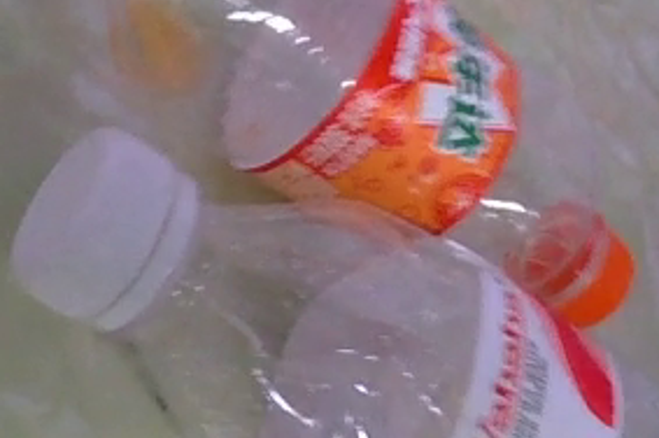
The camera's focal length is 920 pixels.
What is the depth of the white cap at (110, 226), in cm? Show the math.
Actual size ≈ 3.0 cm
Edges: (56, 308), (158, 155)
Size in pixels = √((158 − 56)² + (308 − 155)²) = 184 px
Depth = focal length × actual size ÷ size in pixels = 920 × 3.0 ÷ 184 = 15.0 cm
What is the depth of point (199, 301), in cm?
15.5
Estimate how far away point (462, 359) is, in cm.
16.7
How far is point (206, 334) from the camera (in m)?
0.159
